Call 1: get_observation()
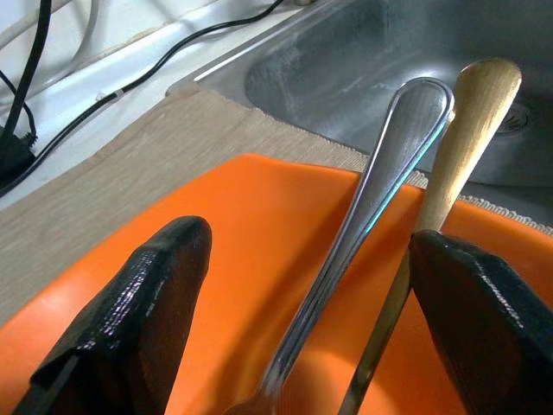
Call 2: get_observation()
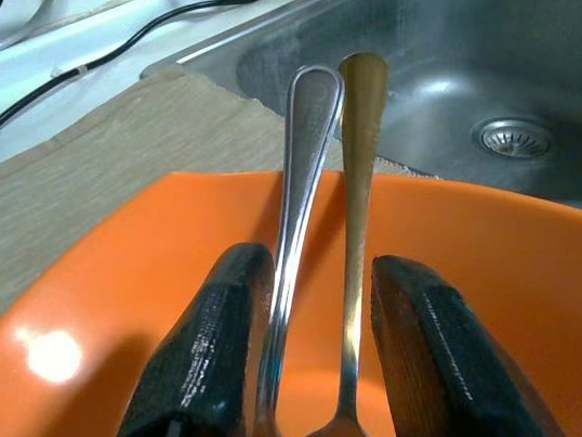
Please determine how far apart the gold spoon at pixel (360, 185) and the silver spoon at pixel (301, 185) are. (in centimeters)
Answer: About 1.9 cm
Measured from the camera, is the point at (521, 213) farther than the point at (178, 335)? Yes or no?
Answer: Yes
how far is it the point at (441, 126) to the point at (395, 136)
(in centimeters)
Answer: About 7.5 cm
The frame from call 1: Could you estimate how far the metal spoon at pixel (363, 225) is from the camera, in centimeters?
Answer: About 11.5 cm
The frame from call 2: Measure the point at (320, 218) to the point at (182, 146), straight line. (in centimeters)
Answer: About 16.6 cm
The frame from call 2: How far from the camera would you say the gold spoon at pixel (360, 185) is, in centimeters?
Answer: About 14.3 cm
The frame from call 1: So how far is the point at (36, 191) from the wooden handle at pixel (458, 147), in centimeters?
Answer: About 30.9 cm
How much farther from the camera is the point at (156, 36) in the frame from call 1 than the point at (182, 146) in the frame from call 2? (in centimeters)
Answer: 12.0 cm
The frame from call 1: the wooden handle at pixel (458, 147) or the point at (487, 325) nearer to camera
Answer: The point at (487, 325)
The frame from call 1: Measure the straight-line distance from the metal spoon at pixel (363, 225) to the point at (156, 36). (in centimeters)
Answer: About 39.6 cm
